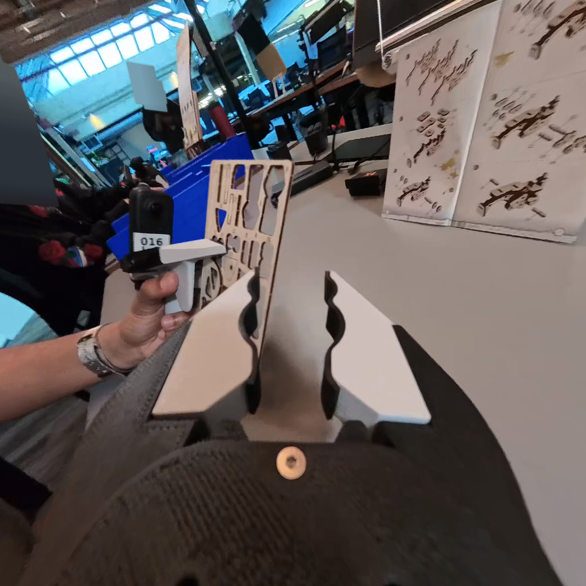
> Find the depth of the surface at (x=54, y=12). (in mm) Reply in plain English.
The surface at (x=54, y=12) has a depth from the camera of 3821 mm.
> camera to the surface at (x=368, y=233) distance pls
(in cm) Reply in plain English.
From the viewpoint of this photo, the surface at (x=368, y=233) is 30.6 cm away.
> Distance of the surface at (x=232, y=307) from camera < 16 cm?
yes
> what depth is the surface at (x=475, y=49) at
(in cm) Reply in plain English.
The depth of the surface at (x=475, y=49) is 19.9 cm.
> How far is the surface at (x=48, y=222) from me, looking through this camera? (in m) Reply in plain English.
Measured from the camera, the surface at (x=48, y=222) is 0.771 m away.
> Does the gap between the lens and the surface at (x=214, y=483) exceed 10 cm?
no
